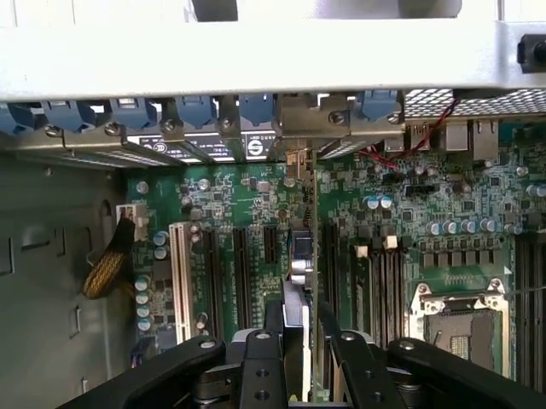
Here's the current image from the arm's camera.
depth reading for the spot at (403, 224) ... 24 cm
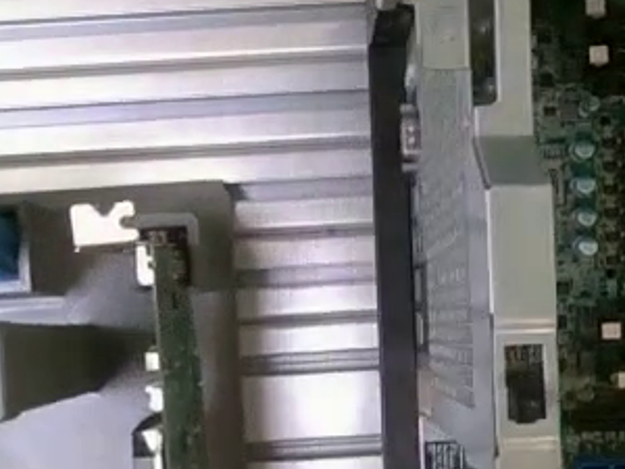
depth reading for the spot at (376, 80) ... 37 cm
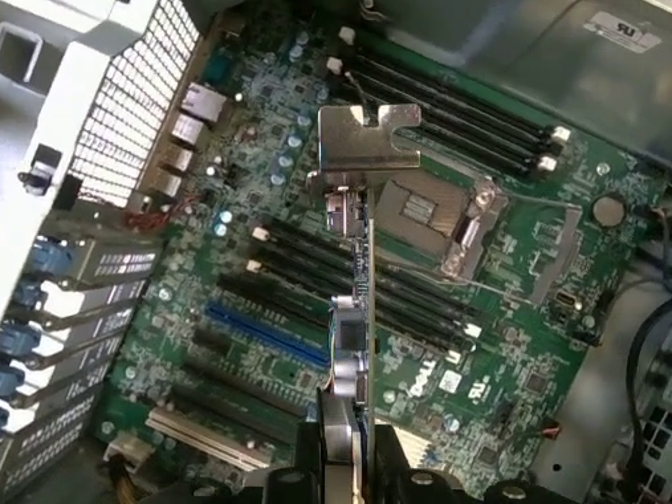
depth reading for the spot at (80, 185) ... 21 cm
